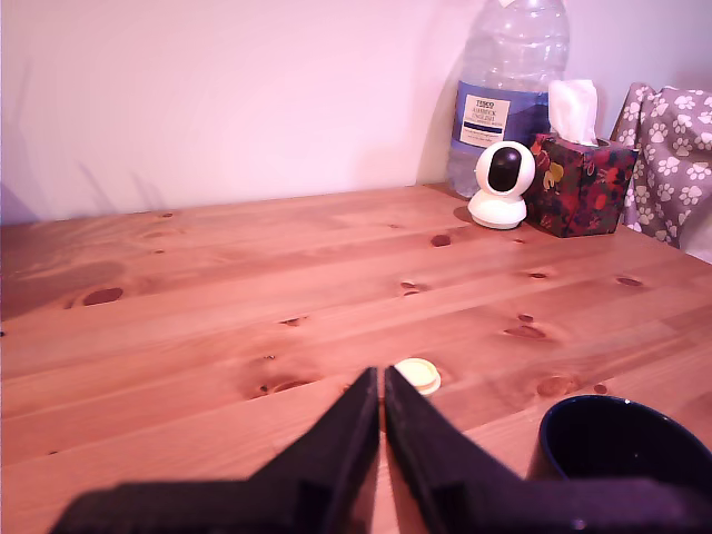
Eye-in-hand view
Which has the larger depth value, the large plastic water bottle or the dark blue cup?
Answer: the large plastic water bottle
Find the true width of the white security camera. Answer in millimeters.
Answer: roughly 65 mm
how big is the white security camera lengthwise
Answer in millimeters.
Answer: roughly 118 mm
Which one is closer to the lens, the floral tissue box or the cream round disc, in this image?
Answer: the cream round disc
